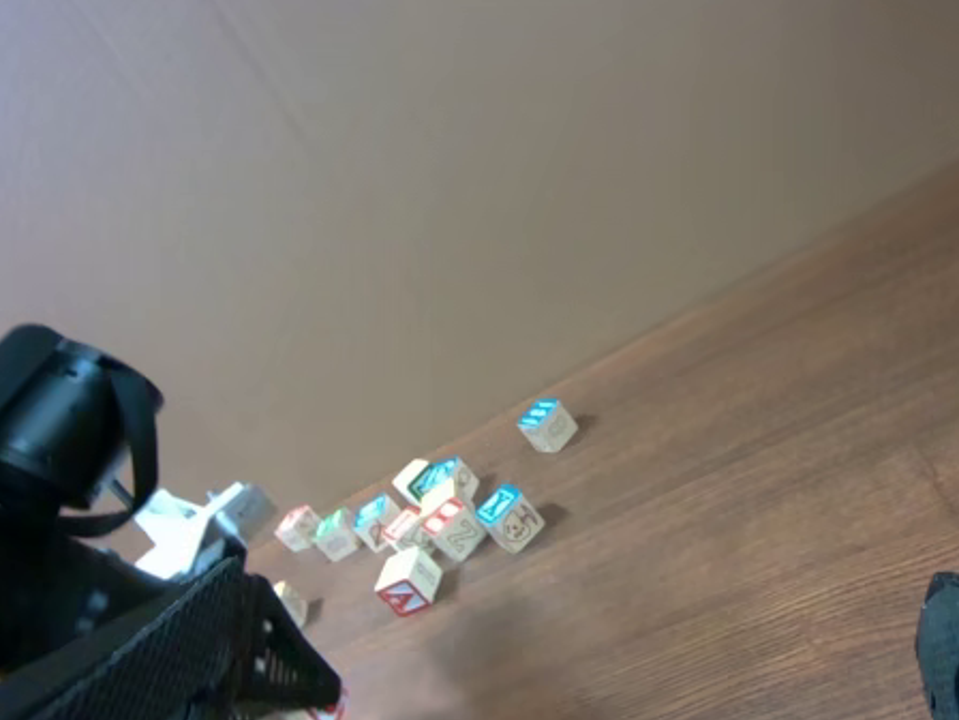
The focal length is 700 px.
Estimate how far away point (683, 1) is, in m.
0.519
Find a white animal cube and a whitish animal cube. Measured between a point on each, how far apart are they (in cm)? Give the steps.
White animal cube: pixel (508, 513), depth ~ 46.0 cm
Whitish animal cube: pixel (407, 583), depth ~ 46.5 cm
Offset across the image ~ 8.4 cm
Depth offset = 46.5 - 46.0 = 0.5 cm
Distance = sqrt(offset across the image**2 + depth offset**2) = sqrt(8.4**2 + 0.5**2) = 8.4 cm
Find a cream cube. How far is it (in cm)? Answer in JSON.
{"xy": [298, 526], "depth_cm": 66.5}
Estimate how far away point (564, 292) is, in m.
0.626
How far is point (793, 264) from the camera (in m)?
0.581
